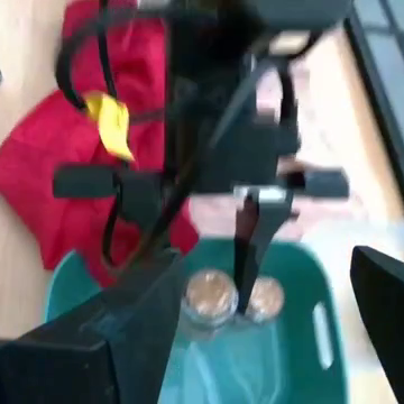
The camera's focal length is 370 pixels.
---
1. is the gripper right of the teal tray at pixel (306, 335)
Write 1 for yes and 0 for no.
0
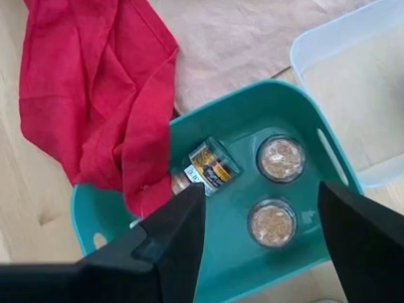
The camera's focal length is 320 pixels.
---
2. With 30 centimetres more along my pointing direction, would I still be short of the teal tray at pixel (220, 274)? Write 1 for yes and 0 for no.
0
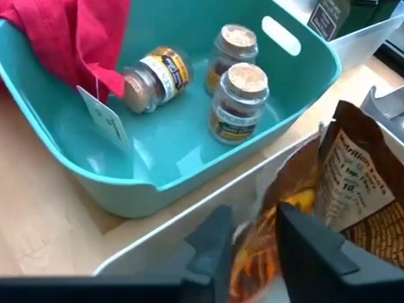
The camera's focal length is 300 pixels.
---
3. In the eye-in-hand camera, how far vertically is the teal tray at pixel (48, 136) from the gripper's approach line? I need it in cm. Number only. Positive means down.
-1.8
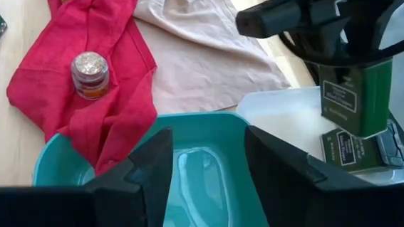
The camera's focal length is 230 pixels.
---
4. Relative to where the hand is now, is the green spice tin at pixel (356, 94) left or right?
right
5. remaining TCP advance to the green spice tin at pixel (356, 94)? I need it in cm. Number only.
11.0
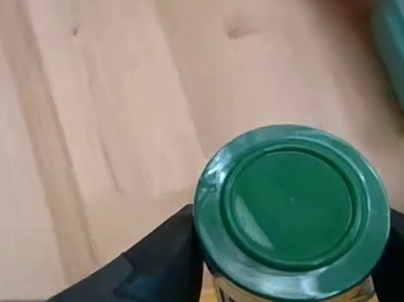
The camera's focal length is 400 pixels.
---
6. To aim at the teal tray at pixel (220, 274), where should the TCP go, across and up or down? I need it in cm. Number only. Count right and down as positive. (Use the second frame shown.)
[-1.7, 16.3]
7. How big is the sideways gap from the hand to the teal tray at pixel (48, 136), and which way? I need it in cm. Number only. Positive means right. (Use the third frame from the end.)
-9.8
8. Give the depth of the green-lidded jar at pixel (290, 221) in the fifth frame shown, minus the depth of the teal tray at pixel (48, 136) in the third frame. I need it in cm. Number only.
-5.6
